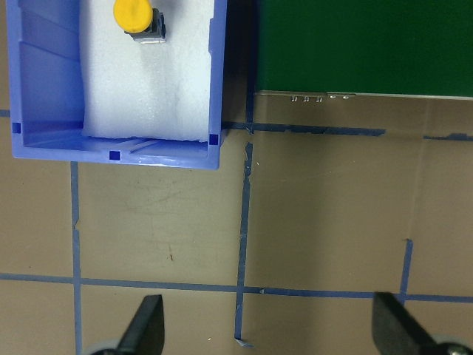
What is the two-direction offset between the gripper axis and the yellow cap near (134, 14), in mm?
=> left by 119, up by 201
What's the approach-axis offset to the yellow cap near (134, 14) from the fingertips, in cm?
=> 20.7
